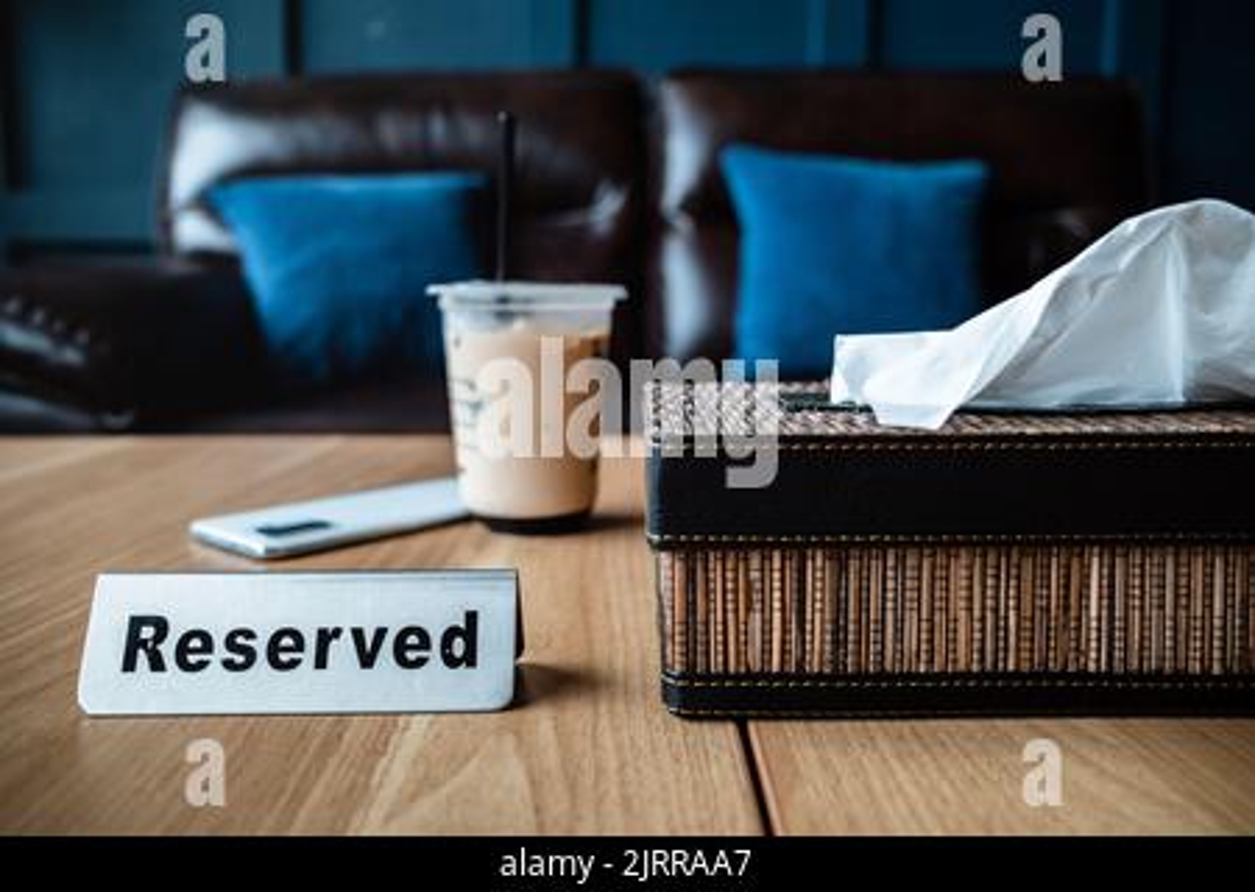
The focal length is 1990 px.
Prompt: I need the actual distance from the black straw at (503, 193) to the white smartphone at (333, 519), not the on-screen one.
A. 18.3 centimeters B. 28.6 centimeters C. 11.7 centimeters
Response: A.

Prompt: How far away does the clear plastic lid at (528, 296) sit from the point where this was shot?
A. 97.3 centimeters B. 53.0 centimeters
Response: A.

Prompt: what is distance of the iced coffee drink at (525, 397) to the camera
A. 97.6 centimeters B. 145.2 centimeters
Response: A.

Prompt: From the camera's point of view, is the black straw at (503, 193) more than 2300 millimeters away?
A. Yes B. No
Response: B.

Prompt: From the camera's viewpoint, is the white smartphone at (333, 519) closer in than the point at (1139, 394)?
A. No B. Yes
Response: A.

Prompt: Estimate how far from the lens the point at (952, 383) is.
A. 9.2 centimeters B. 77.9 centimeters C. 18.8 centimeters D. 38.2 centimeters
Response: B.

